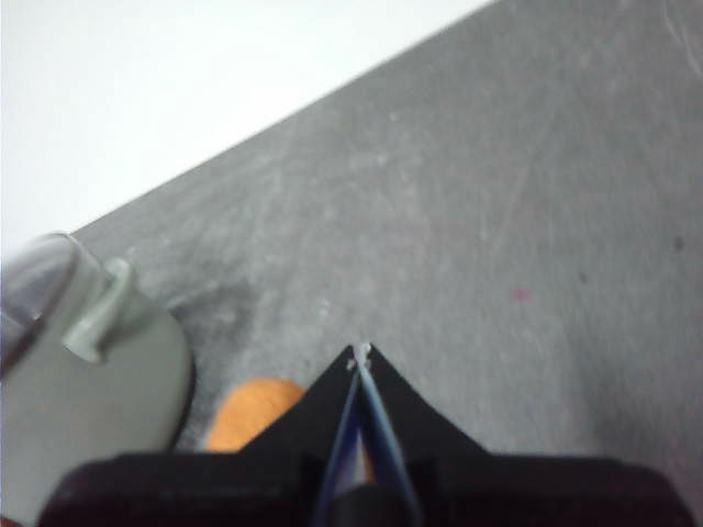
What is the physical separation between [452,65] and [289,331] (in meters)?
0.398

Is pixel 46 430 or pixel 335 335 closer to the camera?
pixel 46 430

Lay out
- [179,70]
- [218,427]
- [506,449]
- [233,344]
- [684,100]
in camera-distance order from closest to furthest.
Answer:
1. [506,449]
2. [218,427]
3. [684,100]
4. [233,344]
5. [179,70]

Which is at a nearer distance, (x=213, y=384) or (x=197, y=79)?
(x=213, y=384)

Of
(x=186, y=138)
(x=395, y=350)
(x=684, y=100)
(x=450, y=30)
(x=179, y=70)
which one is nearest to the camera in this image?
(x=395, y=350)

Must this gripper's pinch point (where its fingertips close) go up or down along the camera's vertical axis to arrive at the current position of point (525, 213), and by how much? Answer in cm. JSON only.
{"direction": "up", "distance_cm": 6.1}

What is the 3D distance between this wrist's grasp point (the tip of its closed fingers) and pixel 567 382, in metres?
0.167

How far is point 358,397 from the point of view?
0.111 meters

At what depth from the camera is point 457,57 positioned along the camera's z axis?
61.5cm

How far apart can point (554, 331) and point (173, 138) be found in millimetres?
736

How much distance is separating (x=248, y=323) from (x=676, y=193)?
1.101ft

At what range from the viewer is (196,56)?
0.741 meters

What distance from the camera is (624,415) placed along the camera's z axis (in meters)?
0.232

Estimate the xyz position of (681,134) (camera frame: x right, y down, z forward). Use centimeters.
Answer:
(21.6, -8.6, 33.5)

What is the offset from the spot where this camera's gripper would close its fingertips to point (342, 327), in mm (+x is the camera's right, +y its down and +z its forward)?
(-14, 24, 240)

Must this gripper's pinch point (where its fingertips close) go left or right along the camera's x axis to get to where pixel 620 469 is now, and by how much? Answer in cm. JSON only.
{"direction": "right", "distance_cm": 3.0}

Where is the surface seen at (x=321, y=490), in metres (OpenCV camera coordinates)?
(-0.006, 0.034, 0.074)

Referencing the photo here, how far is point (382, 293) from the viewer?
377 mm

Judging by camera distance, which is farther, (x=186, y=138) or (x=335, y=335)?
(x=186, y=138)

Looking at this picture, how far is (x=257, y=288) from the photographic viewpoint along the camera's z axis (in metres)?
0.474

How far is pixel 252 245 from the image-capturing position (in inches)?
21.28

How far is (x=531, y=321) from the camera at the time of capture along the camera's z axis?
0.960 ft

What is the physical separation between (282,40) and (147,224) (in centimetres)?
34.4

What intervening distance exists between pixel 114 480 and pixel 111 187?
95.7 centimetres

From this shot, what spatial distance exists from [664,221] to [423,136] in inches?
10.67

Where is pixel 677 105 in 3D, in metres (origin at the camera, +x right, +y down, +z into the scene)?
(0.227, -0.112, 0.356)

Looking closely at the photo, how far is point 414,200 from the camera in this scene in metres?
0.442
